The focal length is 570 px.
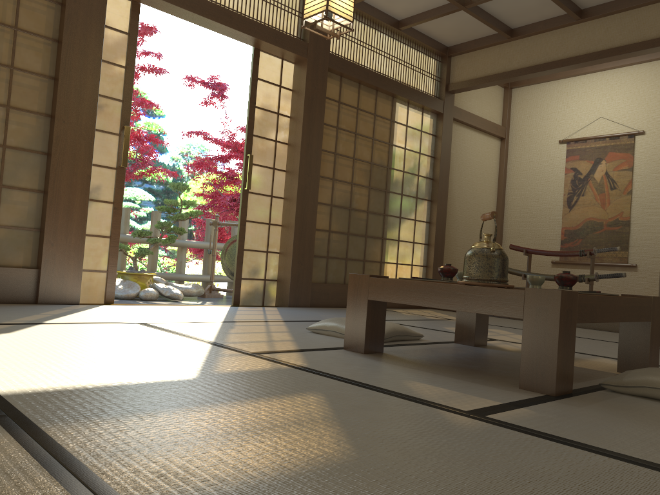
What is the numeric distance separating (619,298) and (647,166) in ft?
15.5

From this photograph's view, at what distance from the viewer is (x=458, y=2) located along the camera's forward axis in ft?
17.3

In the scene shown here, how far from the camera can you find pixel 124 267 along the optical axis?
270 inches

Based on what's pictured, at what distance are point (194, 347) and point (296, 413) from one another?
1.05 m

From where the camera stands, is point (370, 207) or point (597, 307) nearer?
point (597, 307)

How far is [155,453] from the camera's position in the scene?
106 cm

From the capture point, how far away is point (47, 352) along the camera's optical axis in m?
1.99

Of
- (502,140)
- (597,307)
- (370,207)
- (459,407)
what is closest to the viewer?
(459,407)

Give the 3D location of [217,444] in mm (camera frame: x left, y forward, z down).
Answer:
(223, 1134, 391)

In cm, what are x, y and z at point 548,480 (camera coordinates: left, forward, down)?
(-41, 107, 44)

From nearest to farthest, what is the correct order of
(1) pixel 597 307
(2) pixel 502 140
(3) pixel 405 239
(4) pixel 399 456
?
(4) pixel 399 456 < (1) pixel 597 307 < (3) pixel 405 239 < (2) pixel 502 140

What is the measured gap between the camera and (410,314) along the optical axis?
520 centimetres

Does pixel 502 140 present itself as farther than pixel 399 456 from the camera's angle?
Yes

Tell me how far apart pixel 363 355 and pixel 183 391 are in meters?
1.07

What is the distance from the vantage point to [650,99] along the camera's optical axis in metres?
6.25

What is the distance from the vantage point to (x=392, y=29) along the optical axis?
594 cm

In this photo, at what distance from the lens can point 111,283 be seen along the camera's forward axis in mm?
4148

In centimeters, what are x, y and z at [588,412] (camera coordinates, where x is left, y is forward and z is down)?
(-76, 168, 49)

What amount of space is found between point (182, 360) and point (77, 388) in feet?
1.77

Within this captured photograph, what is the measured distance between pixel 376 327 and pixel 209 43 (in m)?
10.1

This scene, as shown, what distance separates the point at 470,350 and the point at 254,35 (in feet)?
10.5

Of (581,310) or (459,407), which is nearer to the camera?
(459,407)

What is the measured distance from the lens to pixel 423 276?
6471mm
